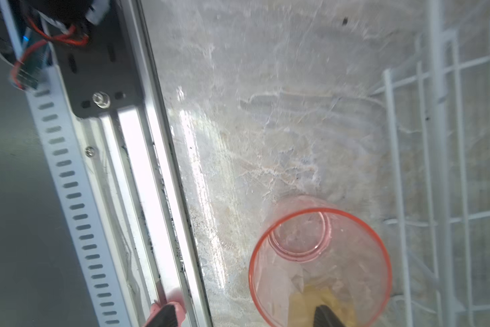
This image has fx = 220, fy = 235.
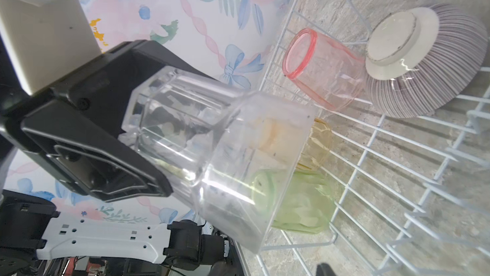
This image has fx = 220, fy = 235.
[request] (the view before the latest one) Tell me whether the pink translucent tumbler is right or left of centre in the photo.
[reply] Right
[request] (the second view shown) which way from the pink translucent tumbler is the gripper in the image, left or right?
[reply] Left
